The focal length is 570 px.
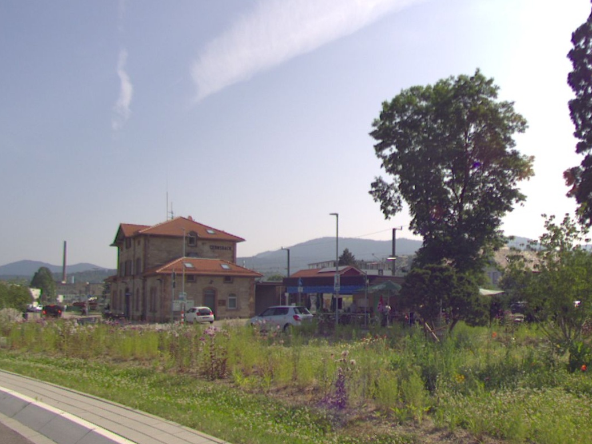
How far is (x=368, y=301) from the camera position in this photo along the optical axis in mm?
41810

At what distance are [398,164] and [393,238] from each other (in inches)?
1232

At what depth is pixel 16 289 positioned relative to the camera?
114ft

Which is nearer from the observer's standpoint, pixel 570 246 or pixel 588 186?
pixel 570 246

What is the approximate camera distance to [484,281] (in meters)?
43.2

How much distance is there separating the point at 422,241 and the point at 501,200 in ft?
18.5

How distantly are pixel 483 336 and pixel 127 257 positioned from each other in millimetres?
56407

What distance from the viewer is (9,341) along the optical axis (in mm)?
17186

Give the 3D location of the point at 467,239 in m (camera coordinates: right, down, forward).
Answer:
(10.16, 0.95, 32.80)

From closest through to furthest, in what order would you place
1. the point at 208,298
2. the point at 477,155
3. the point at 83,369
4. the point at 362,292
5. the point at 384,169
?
1. the point at 83,369
2. the point at 477,155
3. the point at 362,292
4. the point at 384,169
5. the point at 208,298

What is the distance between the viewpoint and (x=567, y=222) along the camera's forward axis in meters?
9.46

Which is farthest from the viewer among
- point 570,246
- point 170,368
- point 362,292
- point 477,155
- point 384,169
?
point 384,169

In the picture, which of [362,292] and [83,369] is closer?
[83,369]

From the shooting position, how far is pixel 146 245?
60.3 m

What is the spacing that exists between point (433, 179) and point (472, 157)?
2969mm

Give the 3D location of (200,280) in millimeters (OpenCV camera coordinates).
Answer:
(-8911, 5493, 55891)

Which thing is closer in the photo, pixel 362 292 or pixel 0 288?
pixel 0 288

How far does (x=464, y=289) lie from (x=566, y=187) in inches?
1048

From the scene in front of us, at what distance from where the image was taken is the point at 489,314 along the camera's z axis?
46.9 ft

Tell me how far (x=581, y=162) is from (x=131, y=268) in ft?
153

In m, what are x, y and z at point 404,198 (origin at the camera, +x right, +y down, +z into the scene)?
(7.75, -1.65, 40.38)

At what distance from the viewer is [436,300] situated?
14.4 meters

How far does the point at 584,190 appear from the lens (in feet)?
110
